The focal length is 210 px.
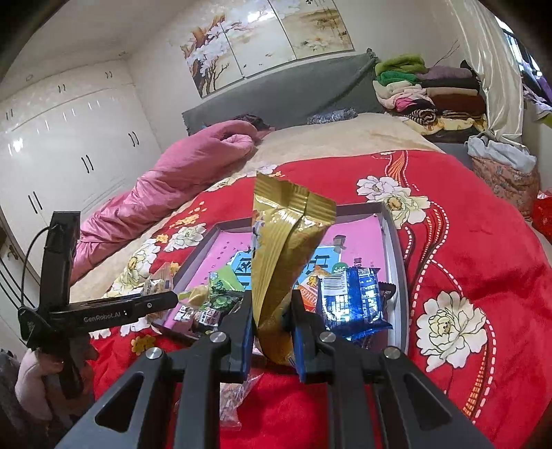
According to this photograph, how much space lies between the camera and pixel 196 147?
768 millimetres

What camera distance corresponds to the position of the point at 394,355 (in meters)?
0.062

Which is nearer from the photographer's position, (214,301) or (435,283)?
(435,283)

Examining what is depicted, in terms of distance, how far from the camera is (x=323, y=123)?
4.864ft

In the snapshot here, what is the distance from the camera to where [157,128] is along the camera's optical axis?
2.319 m

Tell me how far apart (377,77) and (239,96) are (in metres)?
1.372

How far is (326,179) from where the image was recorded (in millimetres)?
471

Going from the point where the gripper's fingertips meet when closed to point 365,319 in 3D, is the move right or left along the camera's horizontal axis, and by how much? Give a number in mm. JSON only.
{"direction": "right", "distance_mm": 68}

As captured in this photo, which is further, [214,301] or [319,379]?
[214,301]

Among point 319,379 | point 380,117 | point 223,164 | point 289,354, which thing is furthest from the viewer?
point 380,117

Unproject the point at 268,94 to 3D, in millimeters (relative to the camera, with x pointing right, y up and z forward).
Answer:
(-55, 1449, 1719)

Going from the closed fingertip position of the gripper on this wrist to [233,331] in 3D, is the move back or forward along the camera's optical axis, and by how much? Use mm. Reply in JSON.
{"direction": "back", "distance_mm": 45}

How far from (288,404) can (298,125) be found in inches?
80.91

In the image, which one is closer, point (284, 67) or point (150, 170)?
point (150, 170)

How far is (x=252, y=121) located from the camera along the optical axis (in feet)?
5.493

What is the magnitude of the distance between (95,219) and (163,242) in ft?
1.656

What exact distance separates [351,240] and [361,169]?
0.918 ft

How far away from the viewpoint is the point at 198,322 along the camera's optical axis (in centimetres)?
21.4

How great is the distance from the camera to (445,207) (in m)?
0.243

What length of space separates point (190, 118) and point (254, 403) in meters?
2.678

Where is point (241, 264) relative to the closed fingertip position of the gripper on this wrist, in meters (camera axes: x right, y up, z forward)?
(-0.050, 0.001, 0.188)

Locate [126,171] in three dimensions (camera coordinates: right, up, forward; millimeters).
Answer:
(-1810, 865, 2035)

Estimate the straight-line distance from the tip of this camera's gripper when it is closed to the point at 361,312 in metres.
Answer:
0.070

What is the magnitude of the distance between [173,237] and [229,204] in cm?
16.2

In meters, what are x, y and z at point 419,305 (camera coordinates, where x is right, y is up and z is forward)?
(0.145, -0.063, 0.168)

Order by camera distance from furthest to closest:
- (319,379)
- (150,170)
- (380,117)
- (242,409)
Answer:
(380,117) > (150,170) > (242,409) > (319,379)

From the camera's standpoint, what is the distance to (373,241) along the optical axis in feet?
0.828
